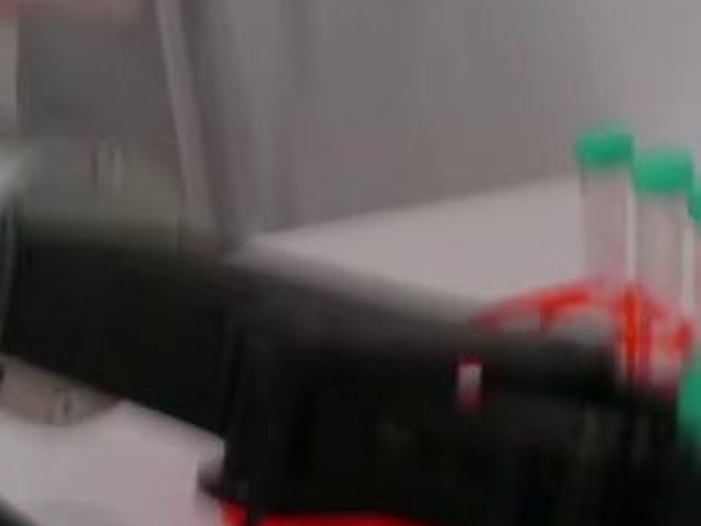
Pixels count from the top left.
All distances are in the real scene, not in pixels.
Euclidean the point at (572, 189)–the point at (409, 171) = 0.305 m
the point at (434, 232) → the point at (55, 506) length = 0.259 m
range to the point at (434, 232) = 0.691 m
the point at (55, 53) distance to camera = 1.487 m
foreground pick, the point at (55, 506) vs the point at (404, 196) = the point at (55, 506)
